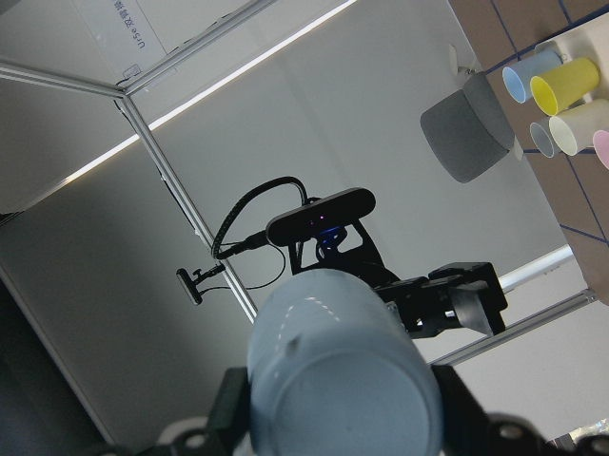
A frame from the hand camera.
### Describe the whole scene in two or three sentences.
The view is tilted, with a light blue cup close to the camera between dark gripper jaws. Behind it are a black robotic device with a camera-like bar and cable, metal framing and plain grey-white panels. A dark grey chair and a group of colourful cups on a surface appear towards the upper right.

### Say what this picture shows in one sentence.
A wrist or gripper camera looks past a pale blue cup held between dark jaws, with a robot arm, a metal frame and several more cups in the background.

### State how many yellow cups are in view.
One

### Distance of the cup near 333,381 from the lens? Measure in feet. Digits only.
0.4

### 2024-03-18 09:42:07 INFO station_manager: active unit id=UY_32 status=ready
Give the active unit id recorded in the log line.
UY_32

### Can you tell how far the surface at 404,84 is from the camera? Measure in feet. Digits only.
7.7

